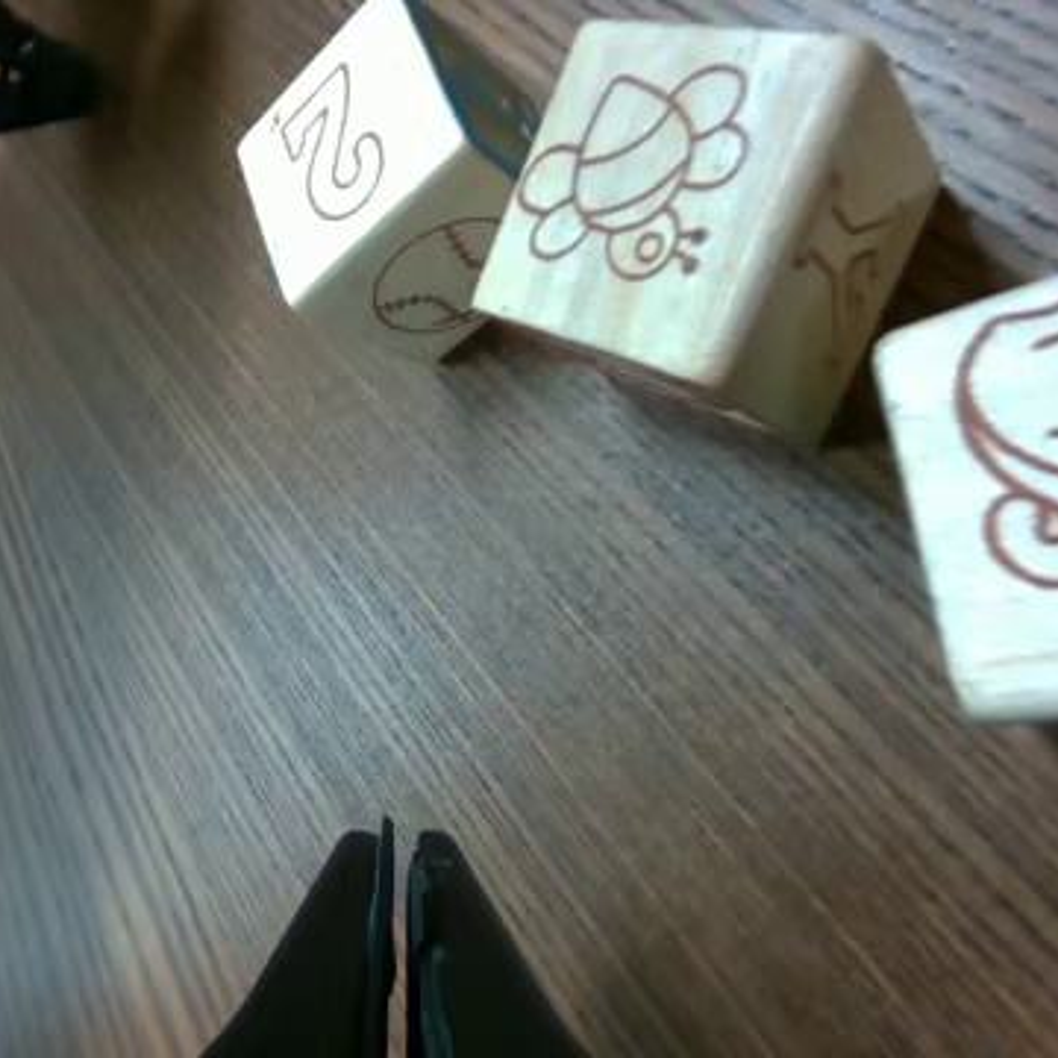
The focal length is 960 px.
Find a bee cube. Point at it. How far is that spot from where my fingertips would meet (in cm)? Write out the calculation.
Where the fingertips would meet: pixel (397, 876), depth ≈ 9.5 cm
Bee cube: pixel (724, 195), depth ≈ 8.0 cm
Forward = object depth − fingertip depth = 8.0 − 9.5 = -1.5 cm
Right of the fingertips ≈ 2.8 cm
Down from the fingertips ≈ -6.3 cm
Total distance = √(forward² + right² + down²) = √((-1.5)² + 2.8² + (-6.3)²) = 7.1 cm
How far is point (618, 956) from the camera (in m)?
0.110
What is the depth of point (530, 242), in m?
0.093
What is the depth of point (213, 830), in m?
0.159
